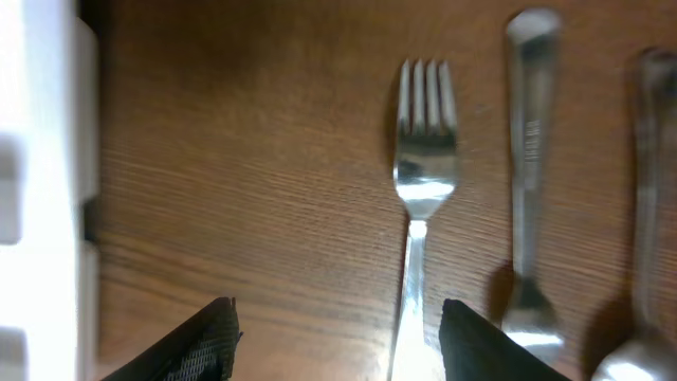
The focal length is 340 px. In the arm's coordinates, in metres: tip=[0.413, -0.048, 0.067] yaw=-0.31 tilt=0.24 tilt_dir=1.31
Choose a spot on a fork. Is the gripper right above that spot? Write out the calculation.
Fork: at (426, 162)
Spot straight below the gripper: (338, 231)
Gap right in the picture ≈ 0.039 m
Gap up in the picture ≈ 0.036 m
Picture right, in the arm's axes = (cos(yaw), sin(yaw)) = (cos(-0.31), sin(-0.31)) = (0.952, -0.305)
Picture up, in the arm's axes = (-sin(yaw), cos(yaw)) = (0.305, 0.952)
Move = gap right × picture right + gap up × picture up = 0.039 × (0.952, -0.305) + 0.036 × (0.305, 0.952) = (0.048, 0.022) m
Target = tip + move = (0.413, -0.048) + (0.048, 0.022) = (0.461, -0.026) m
Distance to move = √(0.048² + 0.022²) = 0.053 m
Lined up (within 0.02 m)? 0.053 ≥ 0.02, so no
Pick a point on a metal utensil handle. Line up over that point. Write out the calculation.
Metal utensil handle: at (534, 52)
Spot straight below the gripper: (338, 231)
Gap right in the picture ≈ 0.087 m
Gap up in the picture ≈ 0.083 m
Picture right, in the arm's axes = (cos(yaw), sin(yaw)) = (cos(-0.31), sin(-0.31)) = (0.952, -0.305)
Picture up, in the arm's axes = (-sin(yaw), cos(yaw)) = (0.305, 0.952)
Move = gap right × picture right + gap up × picture up = 0.087 × (0.952, -0.305) + 0.083 × (0.305, 0.952) = (0.108, 0.052) m
Target = tip + move = (0.413, -0.048) + (0.108, 0.052) = (0.521, 0.004) m
Distance to move = √(0.108² + 0.052²) = 0.120 m
Lined up before moving (within 0.02 m)? 0.120 ≥ 0.02, so no
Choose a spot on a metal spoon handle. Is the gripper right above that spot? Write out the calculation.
Metal spoon handle: at (657, 100)
Spot straight below the gripper: (338, 231)
Gap right in the picture ≈ 0.142 m
Gap up in the picture ≈ 0.063 m
Picture right, in the arm's axes = (cos(yaw), sin(yaw)) = (cos(-0.31), sin(-0.31)) = (0.952, -0.305)
Picture up, in the arm's axes = (-sin(yaw), cos(yaw)) = (0.305, 0.952)
Move = gap right × picture right + gap up × picture up = 0.142 × (0.952, -0.305) + 0.063 × (0.305, 0.952) = (0.154, 0.017) m
Target = tip + move = (0.413, -0.048) + (0.154, 0.017) = (0.567, -0.031) m
Distance to move = √(0.154² + 0.017²) = 0.155 m
Lined up (within 0.02 m)? 0.155 ≥ 0.02, so no
